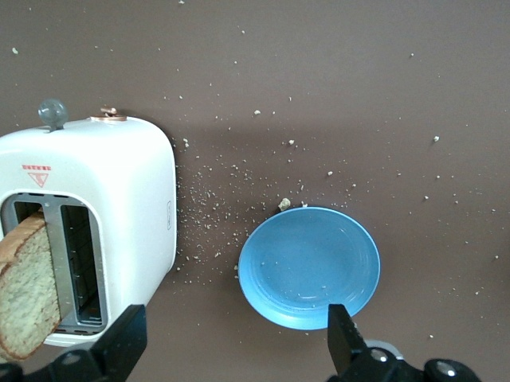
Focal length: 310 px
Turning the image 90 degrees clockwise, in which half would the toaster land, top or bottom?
Top.
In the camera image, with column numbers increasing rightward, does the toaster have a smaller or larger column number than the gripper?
Smaller.
